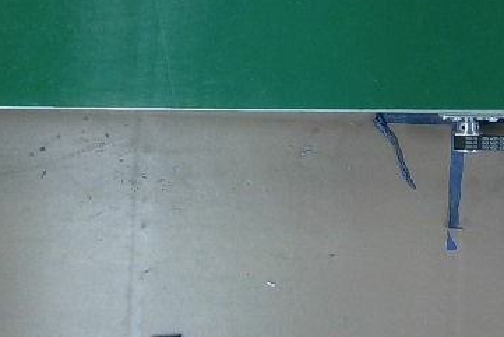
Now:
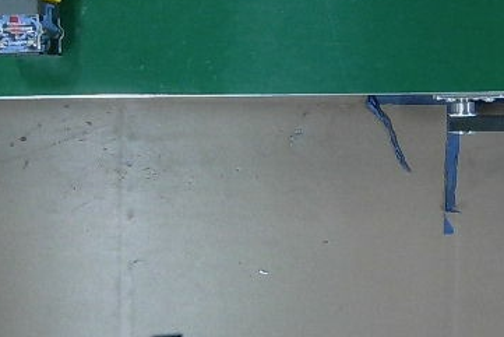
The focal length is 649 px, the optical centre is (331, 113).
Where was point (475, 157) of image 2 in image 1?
[478, 175]
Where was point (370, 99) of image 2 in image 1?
[378, 118]
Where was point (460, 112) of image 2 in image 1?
[464, 131]
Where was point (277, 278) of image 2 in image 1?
[284, 290]
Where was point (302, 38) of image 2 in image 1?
[315, 57]
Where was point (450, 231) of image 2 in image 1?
[453, 247]
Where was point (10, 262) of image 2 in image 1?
[24, 269]
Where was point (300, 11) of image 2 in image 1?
[314, 31]
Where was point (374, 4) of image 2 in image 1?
[385, 26]
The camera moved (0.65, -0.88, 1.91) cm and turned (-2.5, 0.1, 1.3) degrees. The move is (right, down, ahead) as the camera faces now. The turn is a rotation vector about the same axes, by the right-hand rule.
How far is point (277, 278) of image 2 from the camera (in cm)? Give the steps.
In image 1: (284, 290)
Lens distortion: small
With the camera's turn undone = (284, 290) rotated by (2.5, -0.1, -1.3) degrees = (287, 261)
Disparity in y = 261 - 278 = -17 px
Pixels from centre = 261 - 113 = 148 px
Depth = (focal length · move down - pixels from centre · move ahead) / disparity = (649 · (-0.88) - 148 · 1.91) / (-17) = (-571.12 - 282.68) / (-17) = -853.8 / (-17) = 50.2 cm
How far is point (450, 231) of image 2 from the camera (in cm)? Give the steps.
In image 1: (453, 247)
Lens distortion: small
With the camera's turn undone = (453, 247) rotated by (2.5, -0.1, -1.3) degrees = (454, 215)
Disparity in y = 215 - 231 = -16 px
Pixels from centre = 215 - 113 = 102 px
Depth = (focal length · move down - pixels from centre · move ahead) / disparity = (649 · (-0.88) - 102 · 1.91) / (-16) = (-571.12 - 194.82) / (-16) = -765.94 / (-16) = 47.9 cm
